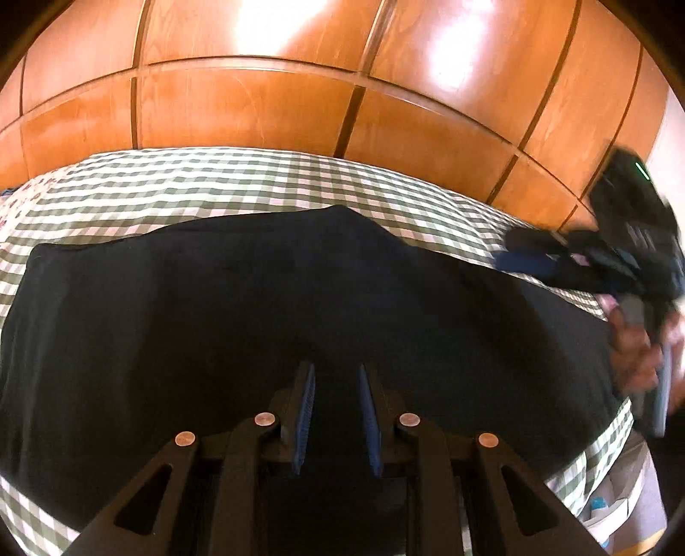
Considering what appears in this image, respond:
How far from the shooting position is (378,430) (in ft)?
0.26

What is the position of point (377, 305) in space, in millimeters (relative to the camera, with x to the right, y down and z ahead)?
(29, 7, 192)

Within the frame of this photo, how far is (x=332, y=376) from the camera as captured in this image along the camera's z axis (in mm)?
150

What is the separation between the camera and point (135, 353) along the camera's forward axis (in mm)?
122

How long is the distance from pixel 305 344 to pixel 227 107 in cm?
41.4

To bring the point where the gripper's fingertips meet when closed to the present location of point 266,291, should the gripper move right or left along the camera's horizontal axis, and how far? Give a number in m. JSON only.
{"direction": "left", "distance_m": 0.050}

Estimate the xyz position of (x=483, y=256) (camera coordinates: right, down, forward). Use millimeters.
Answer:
(203, -55, 325)

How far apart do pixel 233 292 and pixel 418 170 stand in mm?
456

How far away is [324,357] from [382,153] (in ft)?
1.39

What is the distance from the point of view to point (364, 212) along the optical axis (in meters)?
0.30

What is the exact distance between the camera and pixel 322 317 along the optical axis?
0.18 metres

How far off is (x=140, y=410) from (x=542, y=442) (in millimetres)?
284

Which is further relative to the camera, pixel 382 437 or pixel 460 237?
pixel 460 237

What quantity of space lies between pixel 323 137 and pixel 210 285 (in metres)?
0.36

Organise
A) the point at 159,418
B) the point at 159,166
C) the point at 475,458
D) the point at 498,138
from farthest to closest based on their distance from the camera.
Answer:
1. the point at 498,138
2. the point at 159,166
3. the point at 159,418
4. the point at 475,458

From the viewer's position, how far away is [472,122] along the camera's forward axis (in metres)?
0.39

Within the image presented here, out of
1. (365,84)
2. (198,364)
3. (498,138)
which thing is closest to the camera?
(198,364)

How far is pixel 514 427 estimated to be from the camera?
0.15 m

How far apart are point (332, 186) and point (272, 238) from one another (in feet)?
0.57

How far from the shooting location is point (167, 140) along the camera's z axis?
0.34 meters

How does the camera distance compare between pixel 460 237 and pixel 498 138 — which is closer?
pixel 460 237

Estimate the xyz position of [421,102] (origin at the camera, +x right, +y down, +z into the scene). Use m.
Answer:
(0.149, -0.346, 0.360)

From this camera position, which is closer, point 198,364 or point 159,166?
point 198,364

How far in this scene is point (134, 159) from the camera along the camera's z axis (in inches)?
10.93

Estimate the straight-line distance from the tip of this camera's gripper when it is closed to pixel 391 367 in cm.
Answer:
5.2

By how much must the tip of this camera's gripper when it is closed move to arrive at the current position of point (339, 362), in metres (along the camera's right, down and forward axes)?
(0.001, 0.005, 0.027)

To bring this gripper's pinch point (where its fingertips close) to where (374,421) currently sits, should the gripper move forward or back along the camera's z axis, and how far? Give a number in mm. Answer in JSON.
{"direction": "back", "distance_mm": 44}
